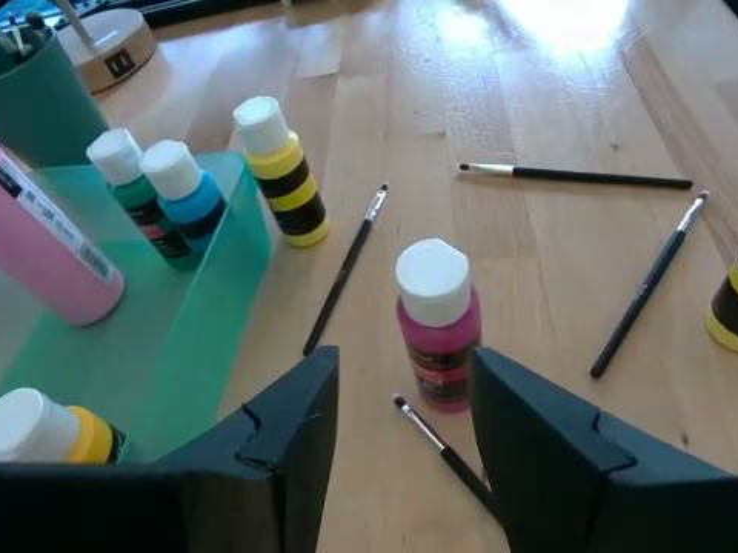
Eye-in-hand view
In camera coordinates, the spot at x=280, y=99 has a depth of 464 mm.
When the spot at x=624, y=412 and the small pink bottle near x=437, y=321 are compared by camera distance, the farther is the spot at x=624, y=412.
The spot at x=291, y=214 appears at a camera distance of 314 mm.
